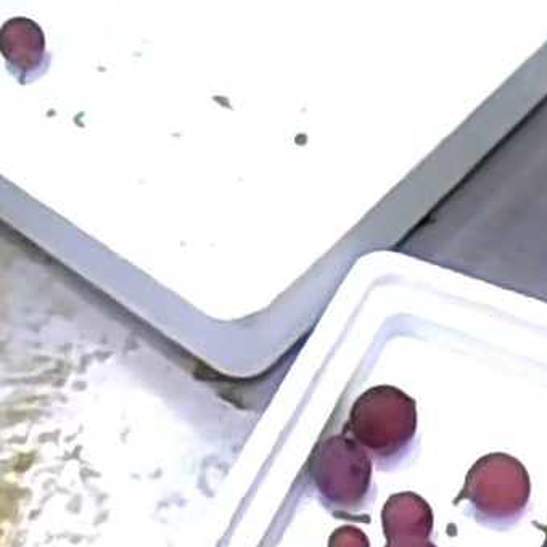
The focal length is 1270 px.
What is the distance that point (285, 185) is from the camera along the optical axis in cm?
61.4

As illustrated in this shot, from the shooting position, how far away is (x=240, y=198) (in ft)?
1.99

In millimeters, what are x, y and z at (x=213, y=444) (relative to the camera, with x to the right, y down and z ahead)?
(-26, 72, 543)

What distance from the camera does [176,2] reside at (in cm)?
70.2

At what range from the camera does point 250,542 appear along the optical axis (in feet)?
1.56

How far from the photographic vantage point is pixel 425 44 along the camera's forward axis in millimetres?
650

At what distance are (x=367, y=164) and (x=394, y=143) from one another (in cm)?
1.7

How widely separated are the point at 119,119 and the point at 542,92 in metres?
0.21

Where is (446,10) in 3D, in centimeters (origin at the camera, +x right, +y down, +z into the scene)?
(9.1, -13.8, 65.8)

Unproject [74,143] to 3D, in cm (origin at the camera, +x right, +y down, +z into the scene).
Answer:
(-10.1, -6.6, 63.9)

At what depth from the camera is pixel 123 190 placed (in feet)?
2.01

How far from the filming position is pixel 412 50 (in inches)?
25.56

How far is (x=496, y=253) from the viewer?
60.1 cm

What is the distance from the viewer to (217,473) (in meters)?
0.53
